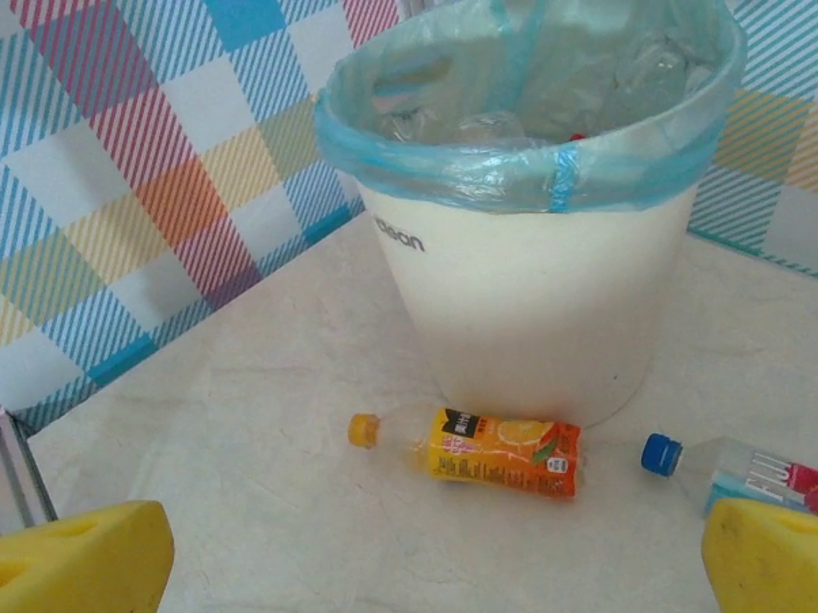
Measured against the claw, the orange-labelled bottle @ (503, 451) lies right.
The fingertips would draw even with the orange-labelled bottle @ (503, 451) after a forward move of eleven inches.
